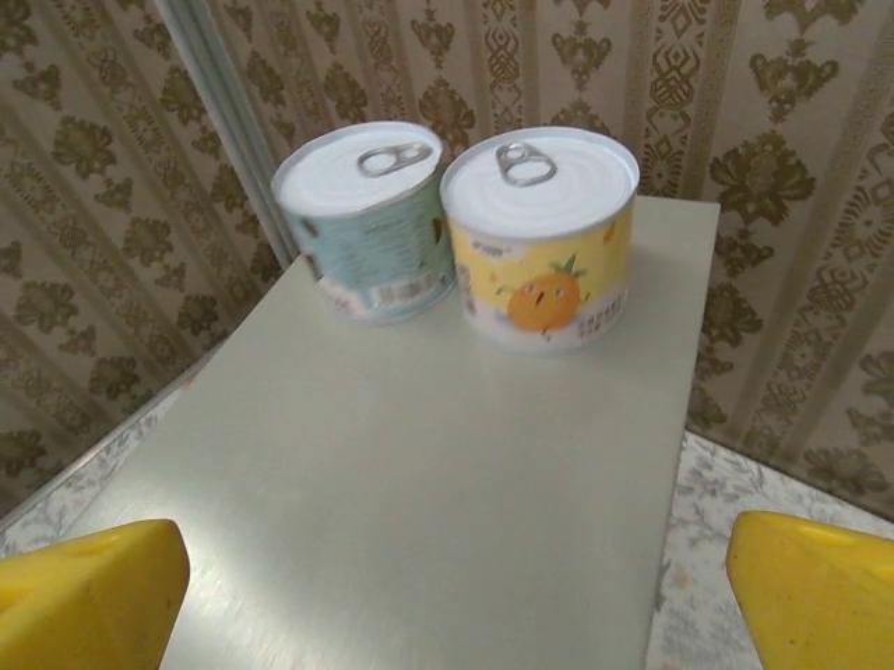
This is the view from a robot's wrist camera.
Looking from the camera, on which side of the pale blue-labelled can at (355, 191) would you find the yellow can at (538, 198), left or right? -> right
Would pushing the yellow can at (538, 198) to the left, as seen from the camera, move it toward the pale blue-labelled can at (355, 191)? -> yes
